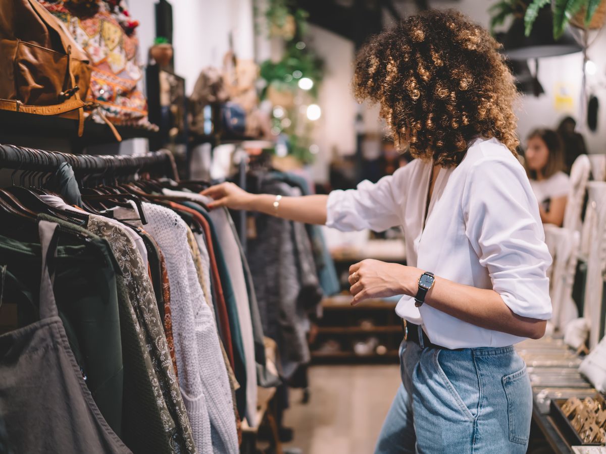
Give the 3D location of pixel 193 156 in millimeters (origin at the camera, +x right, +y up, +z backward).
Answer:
(-604, 388, -2916)

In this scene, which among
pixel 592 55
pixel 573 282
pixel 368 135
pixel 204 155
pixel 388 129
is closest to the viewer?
pixel 388 129

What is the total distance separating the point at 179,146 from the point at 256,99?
1.35 meters

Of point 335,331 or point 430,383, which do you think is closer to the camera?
point 430,383

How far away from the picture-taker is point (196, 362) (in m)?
1.30

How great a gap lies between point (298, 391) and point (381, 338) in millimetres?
912

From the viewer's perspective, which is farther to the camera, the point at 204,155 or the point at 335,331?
the point at 335,331

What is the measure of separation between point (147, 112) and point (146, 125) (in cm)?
20

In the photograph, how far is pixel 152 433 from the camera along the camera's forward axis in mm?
1073

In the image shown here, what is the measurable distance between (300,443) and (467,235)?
98.2 inches

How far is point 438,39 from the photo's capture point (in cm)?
128

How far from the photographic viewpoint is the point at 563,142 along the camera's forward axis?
3658 mm

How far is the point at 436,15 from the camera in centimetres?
133

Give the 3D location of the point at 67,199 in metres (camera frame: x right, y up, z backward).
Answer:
(-0.54, 0.06, -1.21)

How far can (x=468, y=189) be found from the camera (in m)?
1.21

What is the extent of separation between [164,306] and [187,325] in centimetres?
8

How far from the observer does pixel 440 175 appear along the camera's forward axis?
136 centimetres

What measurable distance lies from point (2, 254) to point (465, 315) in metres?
0.96

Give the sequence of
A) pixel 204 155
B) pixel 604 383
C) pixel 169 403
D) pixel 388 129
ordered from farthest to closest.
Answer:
pixel 204 155 → pixel 604 383 → pixel 388 129 → pixel 169 403

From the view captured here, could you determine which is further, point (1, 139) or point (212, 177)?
point (212, 177)

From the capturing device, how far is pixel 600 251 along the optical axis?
205 cm

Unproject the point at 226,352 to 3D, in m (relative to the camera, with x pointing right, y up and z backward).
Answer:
(-0.23, -0.38, -1.61)

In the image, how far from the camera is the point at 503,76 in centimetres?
131
